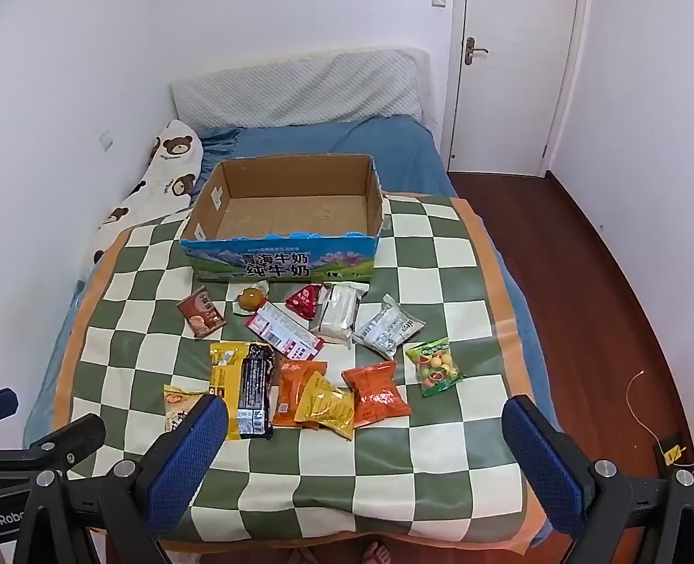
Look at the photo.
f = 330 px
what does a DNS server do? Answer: It translates domain names into IP addresses so computers can find each other.
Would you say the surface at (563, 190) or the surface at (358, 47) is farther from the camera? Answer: the surface at (563, 190)
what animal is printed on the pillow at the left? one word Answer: Bear
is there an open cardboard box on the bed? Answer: Yes, an open cardboard box is sitting on the bed.
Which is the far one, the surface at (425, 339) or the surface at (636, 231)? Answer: the surface at (636, 231)
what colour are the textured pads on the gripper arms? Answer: Dark blue
